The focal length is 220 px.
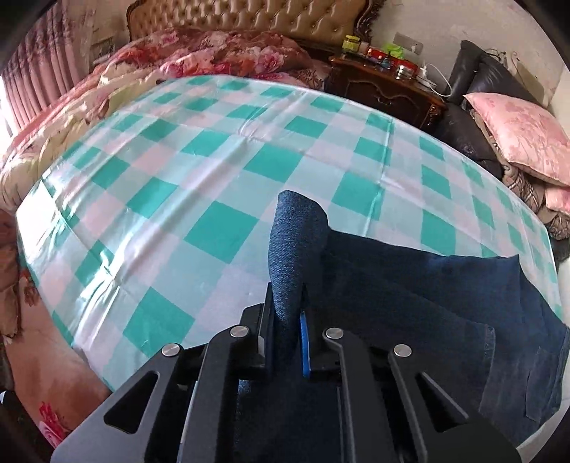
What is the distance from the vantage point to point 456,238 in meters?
0.225

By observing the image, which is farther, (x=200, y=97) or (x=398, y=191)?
(x=200, y=97)

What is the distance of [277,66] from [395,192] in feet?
2.798

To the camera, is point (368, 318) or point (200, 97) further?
point (200, 97)

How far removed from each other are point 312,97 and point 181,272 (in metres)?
0.416

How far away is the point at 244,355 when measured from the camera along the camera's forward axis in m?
0.071

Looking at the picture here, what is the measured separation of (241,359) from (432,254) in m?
0.209

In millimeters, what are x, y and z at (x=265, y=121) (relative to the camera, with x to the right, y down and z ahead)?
(-36, -186, 321)

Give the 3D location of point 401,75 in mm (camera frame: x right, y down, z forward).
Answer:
(560, -787, 747)

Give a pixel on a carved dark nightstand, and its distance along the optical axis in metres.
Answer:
(385, 93), 0.762 metres

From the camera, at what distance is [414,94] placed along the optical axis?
2.325 feet

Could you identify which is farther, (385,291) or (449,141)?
(449,141)

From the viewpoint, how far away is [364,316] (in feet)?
0.516

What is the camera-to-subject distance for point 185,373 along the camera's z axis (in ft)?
0.199

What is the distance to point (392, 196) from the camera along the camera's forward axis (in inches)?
9.89

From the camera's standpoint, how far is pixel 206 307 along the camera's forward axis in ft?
0.553

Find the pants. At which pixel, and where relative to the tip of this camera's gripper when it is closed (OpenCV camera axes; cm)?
(428, 296), offset (13.1, 2.0, 3.9)

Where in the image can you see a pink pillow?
[520, 135]

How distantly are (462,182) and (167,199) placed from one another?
46.5 centimetres

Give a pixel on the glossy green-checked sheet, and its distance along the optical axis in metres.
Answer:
(200, 185), 0.238 metres

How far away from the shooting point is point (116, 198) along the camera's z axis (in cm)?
22.1
